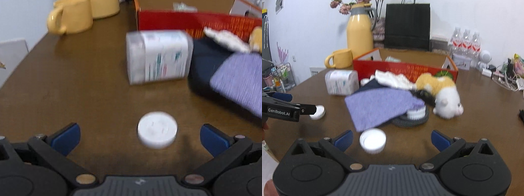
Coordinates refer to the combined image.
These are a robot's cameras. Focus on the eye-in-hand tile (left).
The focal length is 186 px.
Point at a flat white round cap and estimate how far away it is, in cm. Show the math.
Position in the image: (157, 133)
Edge pixels: (137, 130), (177, 130)
Size in pixels = 177 - 137 = 40 px
True size ≈ 4.1 cm
Depth = focal length * true size / size in pixels = 186 * 4.1 / 40 = 19.1 cm
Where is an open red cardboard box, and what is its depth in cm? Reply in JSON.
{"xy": [190, 21], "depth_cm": 31.7}
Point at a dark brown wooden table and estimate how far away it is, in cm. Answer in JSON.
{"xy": [70, 81], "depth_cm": 26.7}
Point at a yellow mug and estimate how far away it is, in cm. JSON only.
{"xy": [72, 14], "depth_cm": 39.0}
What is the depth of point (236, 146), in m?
0.08
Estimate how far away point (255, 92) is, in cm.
19.8
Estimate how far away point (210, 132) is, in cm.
12.1
